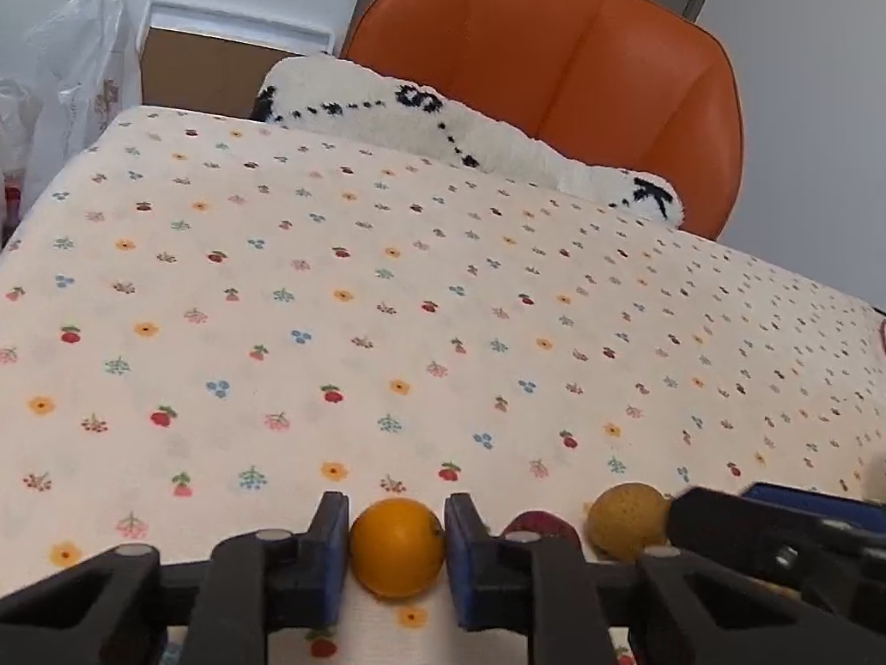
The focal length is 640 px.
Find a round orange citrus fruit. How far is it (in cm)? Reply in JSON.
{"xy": [396, 536], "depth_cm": 14.9}
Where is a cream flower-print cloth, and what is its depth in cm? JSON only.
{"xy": [224, 323], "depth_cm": 21.7}
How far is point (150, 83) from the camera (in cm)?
132.1
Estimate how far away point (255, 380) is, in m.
0.202
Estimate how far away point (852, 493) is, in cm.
26.9
